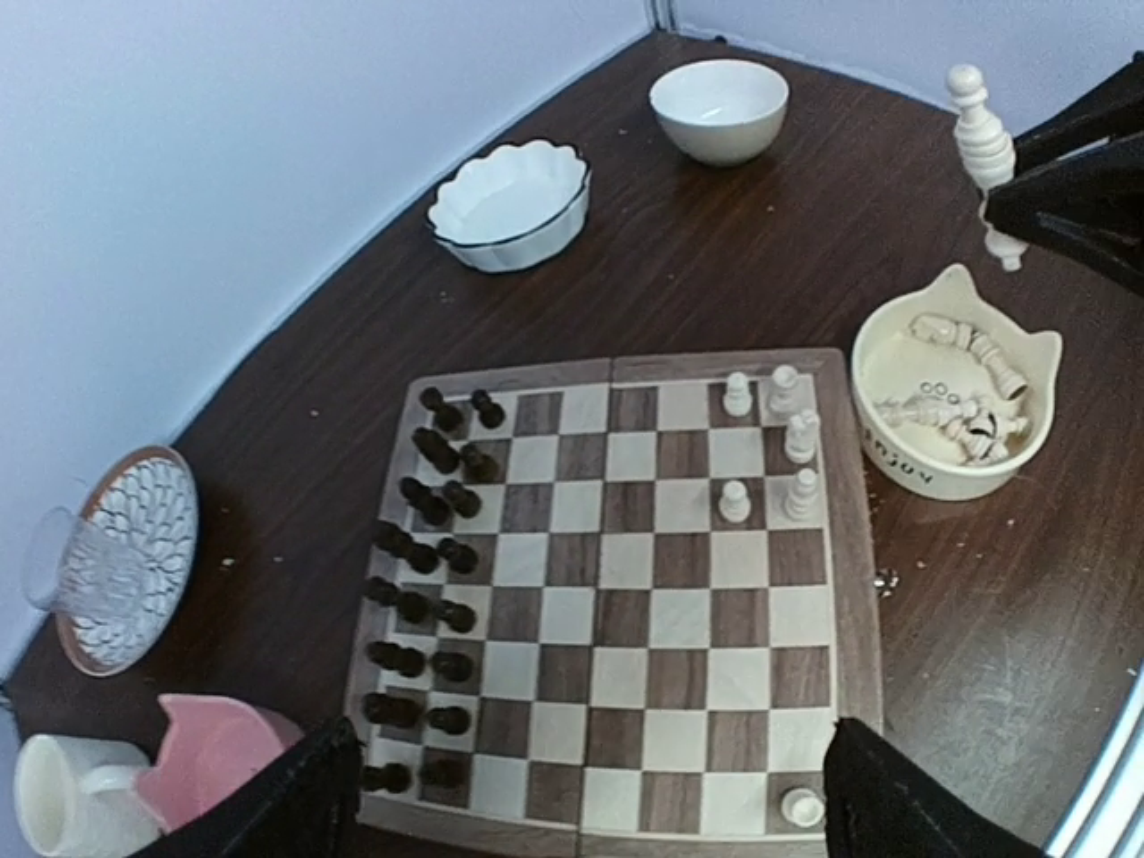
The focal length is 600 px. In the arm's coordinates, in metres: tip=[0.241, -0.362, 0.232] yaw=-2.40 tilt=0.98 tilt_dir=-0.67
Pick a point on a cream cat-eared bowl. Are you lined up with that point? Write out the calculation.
Cream cat-eared bowl: pixel (921, 469)
Going straight down, the gripper lands at: (686, 763)
Gap right in the image ≈ 0.136 m
Gap up in the image ≈ 0.137 m
Image right, in the arm's axes = (cos(yaw), sin(yaw)) = (cos(-2.40), sin(-2.40)) = (-0.737, -0.675)
Image up, in the arm's axes = (-sin(yaw), cos(yaw)) = (0.675, -0.737)
Move = gap right × image right + gap up × image up = 0.136 × (-0.737, -0.675) + 0.137 × (0.675, -0.737) = (-0.008, -0.193) m
Target = tip + move = (0.241, -0.362) + (-0.008, -0.193) = (0.233, -0.555) m
Distance to move = √((-0.008)² + (-0.193)²) = 0.193 m
Lined up (within 0.02 m)? 0.193 ≥ 0.02, so no
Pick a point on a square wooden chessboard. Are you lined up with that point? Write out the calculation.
Square wooden chessboard: pixel (857, 537)
Going straight down, the gripper lands at: (686, 763)
Gap right in the image ≈ 0.094 m
Gap up in the image ≈ 0.106 m
Image right, in the arm's axes = (cos(yaw), sin(yaw)) = (cos(-2.40), sin(-2.40)) = (-0.737, -0.675)
Image up, in the arm's axes = (-sin(yaw), cos(yaw)) = (0.675, -0.737)
Move = gap right × image right + gap up × image up = 0.094 × (-0.737, -0.675) + 0.106 × (0.675, -0.737) = (0.002, -0.142) m
Target = tip + move = (0.241, -0.362) + (0.002, -0.142) = (0.243, -0.504) m
Distance to move = √(0.002² + (-0.142)²) = 0.142 m
Lined up (within 0.02 m)? 0.142 ≥ 0.02, so no
